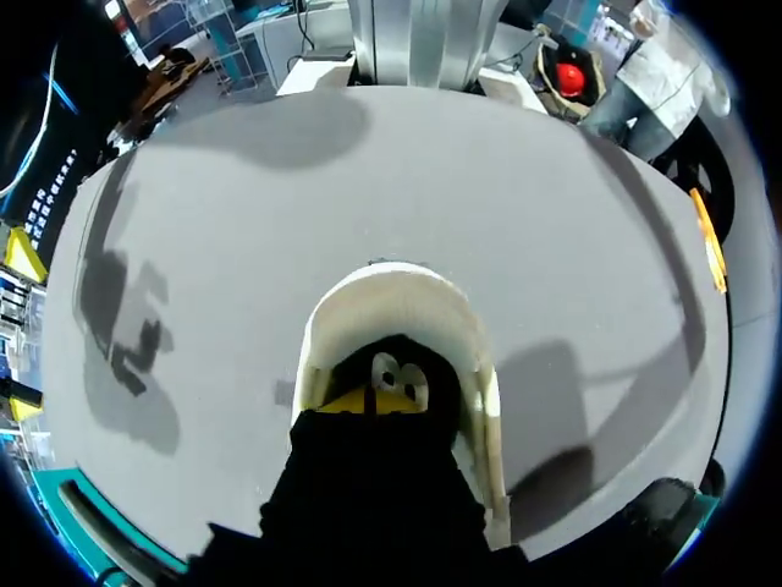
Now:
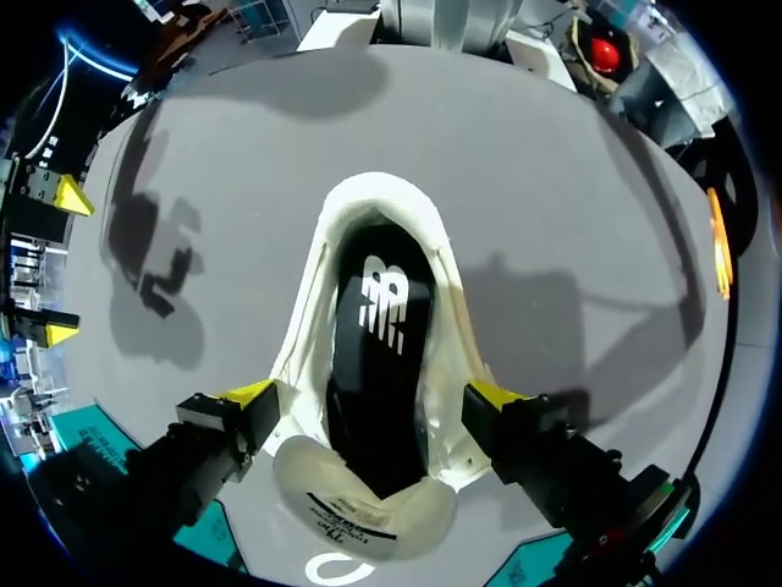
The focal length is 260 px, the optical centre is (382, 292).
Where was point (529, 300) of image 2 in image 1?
[551, 354]
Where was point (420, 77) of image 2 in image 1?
[403, 118]
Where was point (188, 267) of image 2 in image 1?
[157, 343]
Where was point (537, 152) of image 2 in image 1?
[534, 187]
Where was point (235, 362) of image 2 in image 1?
[217, 454]
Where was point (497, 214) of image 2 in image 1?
[506, 263]
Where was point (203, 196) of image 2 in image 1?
[171, 259]
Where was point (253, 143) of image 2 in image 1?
[223, 199]
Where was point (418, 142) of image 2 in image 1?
[408, 189]
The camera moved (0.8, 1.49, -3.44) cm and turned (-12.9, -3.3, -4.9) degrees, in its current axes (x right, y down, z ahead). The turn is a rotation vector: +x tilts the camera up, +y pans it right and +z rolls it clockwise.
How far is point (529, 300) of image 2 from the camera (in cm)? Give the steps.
In image 1: (551, 354)
Lens distortion: too large to triangulate
Depth ~ 19.5 cm
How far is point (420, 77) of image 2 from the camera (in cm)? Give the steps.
In image 1: (403, 118)
Lens distortion: too large to triangulate
Depth ~ 21.0 cm
